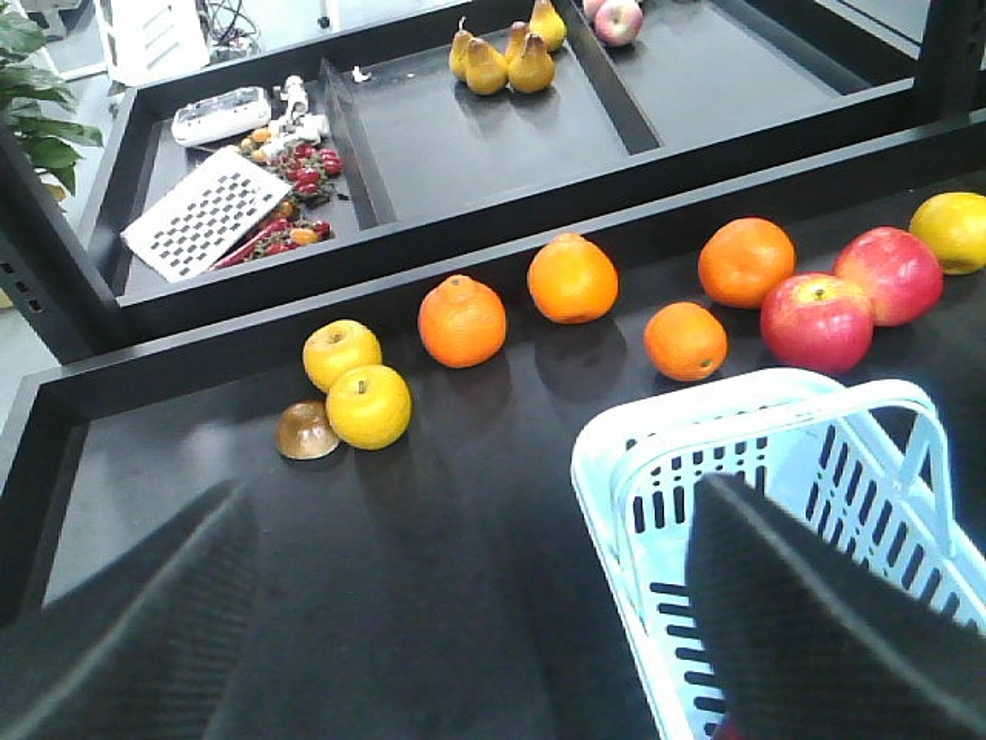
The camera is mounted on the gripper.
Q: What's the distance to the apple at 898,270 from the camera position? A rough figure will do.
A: 68 cm from the camera.
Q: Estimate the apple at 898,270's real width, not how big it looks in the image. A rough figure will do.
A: 9 cm, roughly.
